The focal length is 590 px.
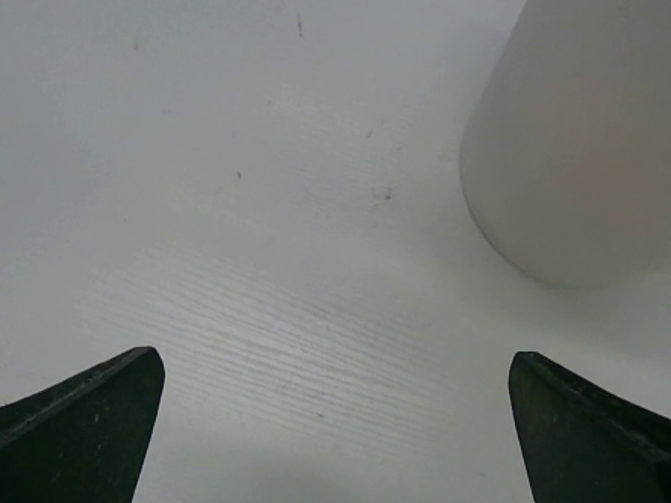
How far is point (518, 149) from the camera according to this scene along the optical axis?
0.285 metres

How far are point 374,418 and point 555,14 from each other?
8.93 inches

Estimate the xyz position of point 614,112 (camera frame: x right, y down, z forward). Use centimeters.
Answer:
(10.0, -4.9, 21.1)

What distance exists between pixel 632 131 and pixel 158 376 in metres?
0.177

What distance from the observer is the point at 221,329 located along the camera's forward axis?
348 millimetres

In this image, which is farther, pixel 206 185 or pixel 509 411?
pixel 206 185

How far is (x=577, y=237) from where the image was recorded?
0.955ft

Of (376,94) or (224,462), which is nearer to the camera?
(224,462)

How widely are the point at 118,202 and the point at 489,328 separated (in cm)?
23.9

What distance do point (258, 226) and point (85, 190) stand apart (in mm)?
106

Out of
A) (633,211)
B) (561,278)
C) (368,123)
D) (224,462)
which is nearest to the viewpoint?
(633,211)

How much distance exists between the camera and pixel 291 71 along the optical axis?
1.312 feet

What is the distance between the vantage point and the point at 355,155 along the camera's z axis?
386mm

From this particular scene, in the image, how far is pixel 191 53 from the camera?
0.398m

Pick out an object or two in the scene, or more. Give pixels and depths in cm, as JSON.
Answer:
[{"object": "bin wall", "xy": [636, 117], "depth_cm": 20.2}]

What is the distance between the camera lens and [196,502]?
32.0 cm

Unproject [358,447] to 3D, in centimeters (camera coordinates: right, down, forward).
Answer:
(1.3, 11.3, 33.4)

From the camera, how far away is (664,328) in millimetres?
368
